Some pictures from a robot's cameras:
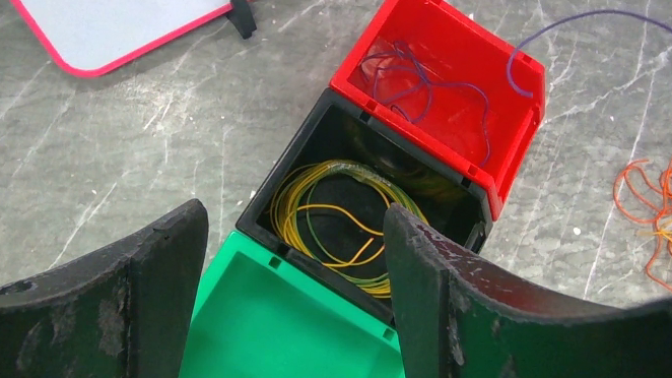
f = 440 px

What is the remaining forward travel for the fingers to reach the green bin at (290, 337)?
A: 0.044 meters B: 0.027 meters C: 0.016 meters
B
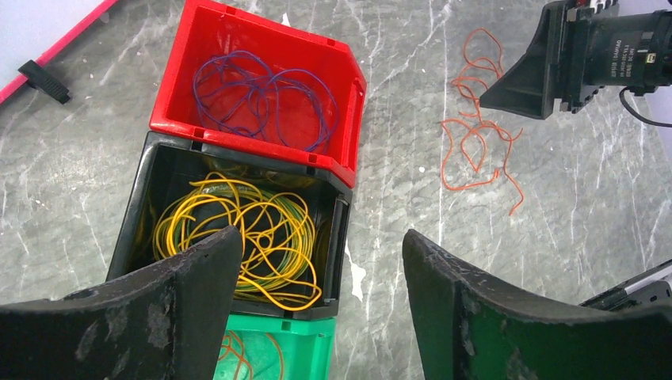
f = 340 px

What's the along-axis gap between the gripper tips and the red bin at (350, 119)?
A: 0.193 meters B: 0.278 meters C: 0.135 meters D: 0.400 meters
A
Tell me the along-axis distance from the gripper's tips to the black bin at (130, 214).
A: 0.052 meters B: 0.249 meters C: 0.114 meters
A
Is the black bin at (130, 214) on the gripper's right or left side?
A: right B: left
B
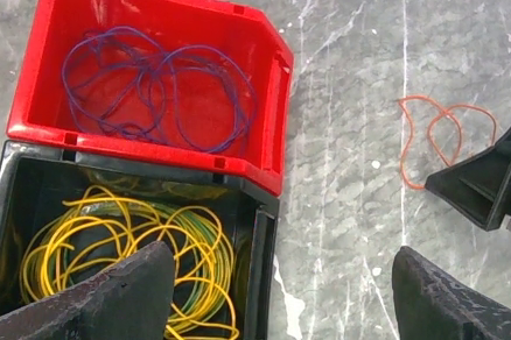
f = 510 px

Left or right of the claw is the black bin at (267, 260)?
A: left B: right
A
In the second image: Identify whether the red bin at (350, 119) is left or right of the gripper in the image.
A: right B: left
A
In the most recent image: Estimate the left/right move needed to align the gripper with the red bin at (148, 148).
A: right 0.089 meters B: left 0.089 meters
B
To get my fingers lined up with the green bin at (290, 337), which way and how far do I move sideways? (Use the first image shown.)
left 0.011 meters
